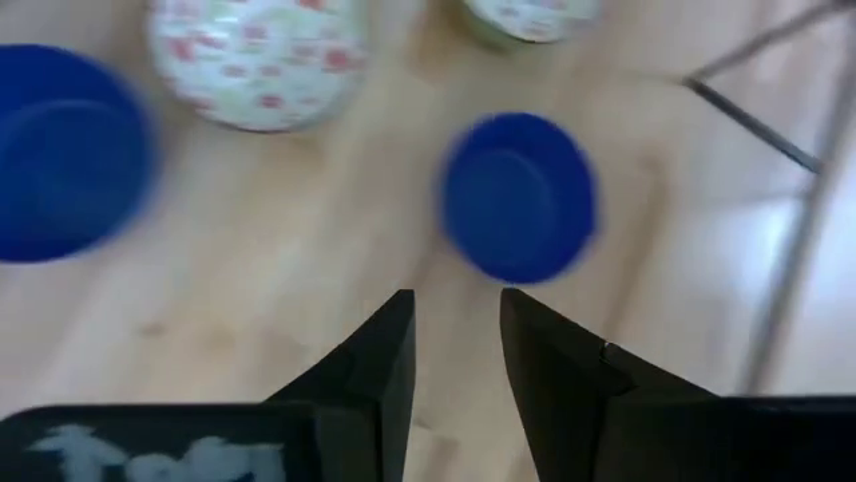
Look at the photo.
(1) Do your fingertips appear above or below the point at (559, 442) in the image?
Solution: In the image, the fingertips are above the point at (559, 442).
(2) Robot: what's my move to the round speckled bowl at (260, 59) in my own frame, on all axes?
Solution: 11.4 centimetres to the left, 6.7 centimetres up and 19.6 centimetres forward to get there.
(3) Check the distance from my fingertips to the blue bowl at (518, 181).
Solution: About 25.5 centimetres from the blue bowl at (518, 181).
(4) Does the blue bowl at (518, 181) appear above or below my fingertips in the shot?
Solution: The blue bowl at (518, 181) appears above the fingertips in the shot.
